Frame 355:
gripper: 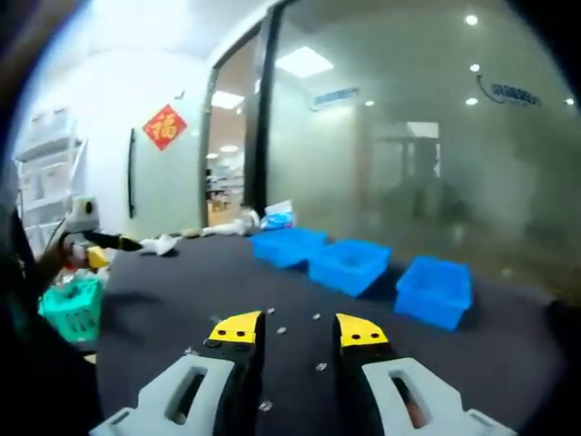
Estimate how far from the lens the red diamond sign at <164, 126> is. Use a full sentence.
The red diamond sign at <164, 126> appears at a camera distance of 123.1cm.
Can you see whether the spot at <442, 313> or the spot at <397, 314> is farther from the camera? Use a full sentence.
Depth comparison of the spot at <442, 313> and the spot at <397, 314>: the farther is the spot at <397, 314>.
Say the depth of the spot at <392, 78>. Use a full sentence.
Seen from the camera, the spot at <392, 78> lies at a depth of 42.8cm.
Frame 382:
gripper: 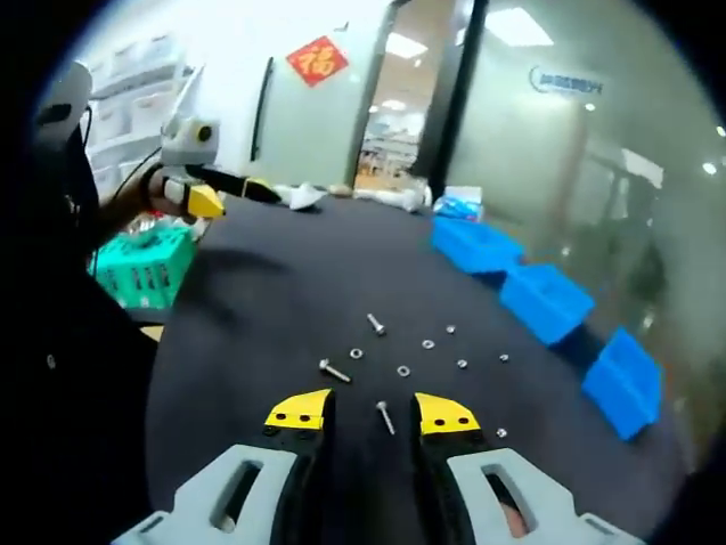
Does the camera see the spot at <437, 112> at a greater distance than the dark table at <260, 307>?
Yep
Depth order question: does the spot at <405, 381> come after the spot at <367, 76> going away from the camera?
Nope
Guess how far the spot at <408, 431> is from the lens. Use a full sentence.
Measured from the camera, the spot at <408, 431> is 13.5cm away.
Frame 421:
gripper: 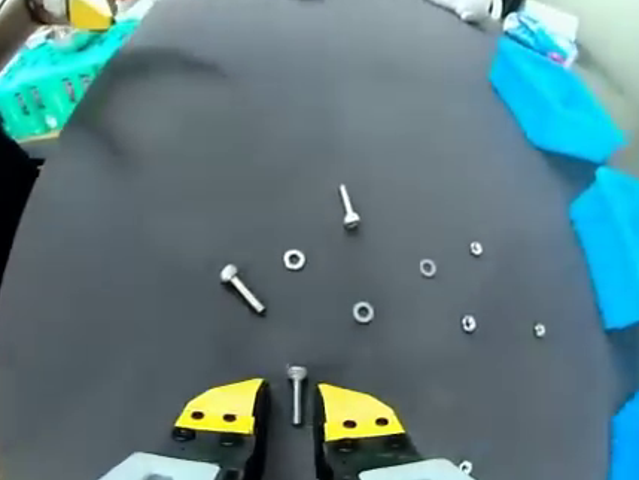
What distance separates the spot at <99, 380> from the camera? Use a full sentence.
The depth of the spot at <99, 380> is 10.7cm.
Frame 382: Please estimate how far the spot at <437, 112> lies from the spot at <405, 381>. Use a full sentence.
Measured point to point, the spot at <437, 112> and the spot at <405, 381> are 92.4cm apart.
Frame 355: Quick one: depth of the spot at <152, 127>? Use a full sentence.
The camera is separated from the spot at <152, 127> by 115.5cm.
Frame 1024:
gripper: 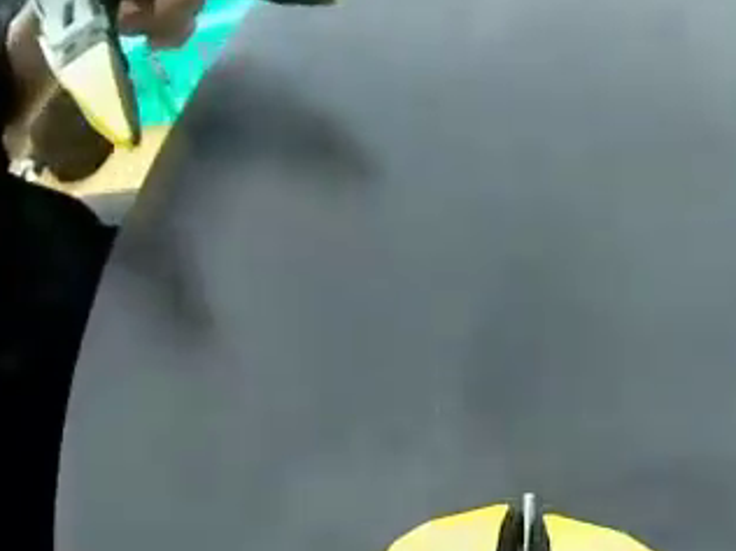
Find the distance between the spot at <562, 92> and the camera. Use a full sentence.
The depth of the spot at <562, 92> is 18.9cm.
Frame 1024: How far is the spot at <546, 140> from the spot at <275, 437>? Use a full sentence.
The Euclidean distance from the spot at <546, 140> to the spot at <275, 437> measures 14.8cm.
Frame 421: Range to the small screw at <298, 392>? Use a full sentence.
From the look of it, the small screw at <298, 392> is 12.1cm from the camera.
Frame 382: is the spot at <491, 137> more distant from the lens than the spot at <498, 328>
Yep
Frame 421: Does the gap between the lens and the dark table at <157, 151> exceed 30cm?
Nope
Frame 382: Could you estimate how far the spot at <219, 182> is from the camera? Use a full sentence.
The spot at <219, 182> appears at a camera distance of 25.8cm.
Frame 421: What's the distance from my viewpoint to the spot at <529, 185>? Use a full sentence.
From the lens, the spot at <529, 185> is about 21.1cm away.
